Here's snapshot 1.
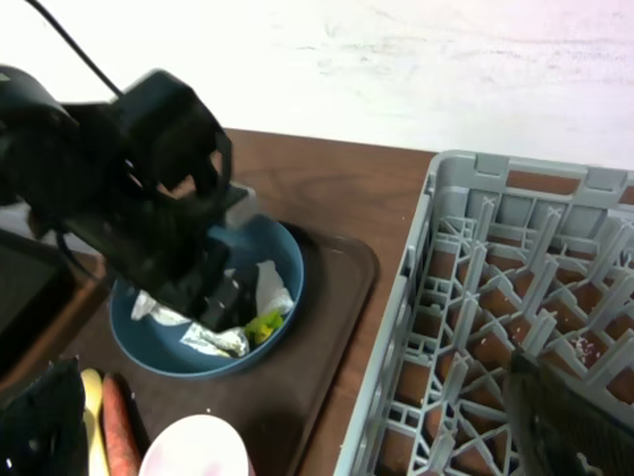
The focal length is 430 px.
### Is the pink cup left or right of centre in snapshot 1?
left

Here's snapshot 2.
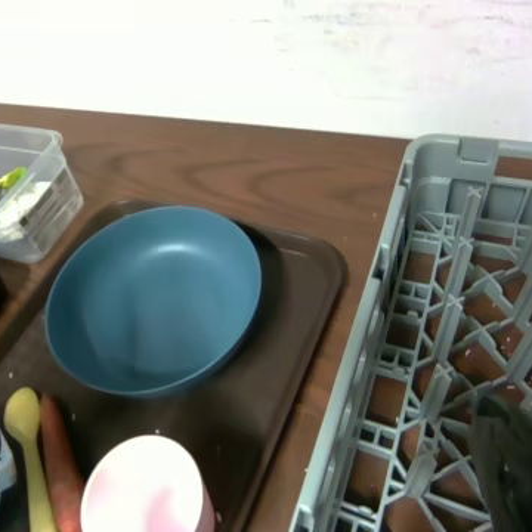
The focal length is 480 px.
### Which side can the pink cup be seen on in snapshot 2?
left

